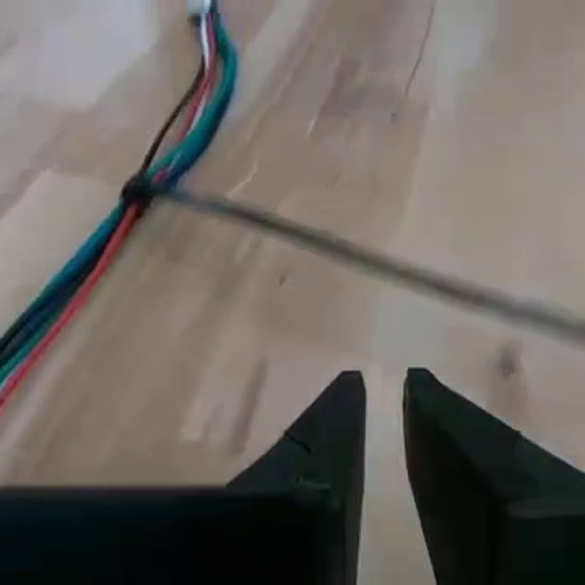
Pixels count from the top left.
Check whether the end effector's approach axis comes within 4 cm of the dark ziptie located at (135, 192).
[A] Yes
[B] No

B

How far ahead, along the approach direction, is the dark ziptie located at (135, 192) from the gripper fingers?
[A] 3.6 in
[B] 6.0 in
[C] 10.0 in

A

